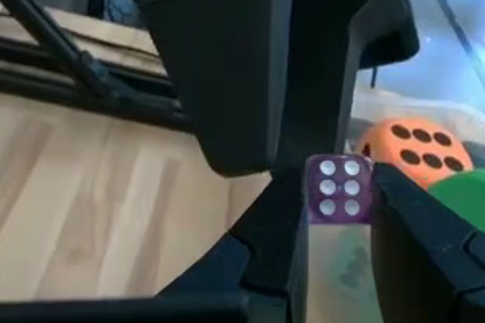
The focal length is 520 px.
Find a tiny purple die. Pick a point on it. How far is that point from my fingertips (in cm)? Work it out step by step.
Where the fingertips would meet: at (348, 193), depth ≈ 10.9 cm
Tiny purple die: at (337, 172), depth ≈ 10.3 cm
Ahead = object depth - fingertip depth = 10.3 - 10.9 = -0.6 cm
Right of the fingertips ≈ -0.3 cm
Down from the fingertips ≈ -0.5 cm
Total distance = sqrt(ahead^2 + right^2 + down^2) = sqrt((-0.6)^2 + (-0.3)^2 + (-0.5)^2) = 0.8 cm
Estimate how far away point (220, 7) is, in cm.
9.6
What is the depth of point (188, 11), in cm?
9.8
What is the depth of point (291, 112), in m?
0.141
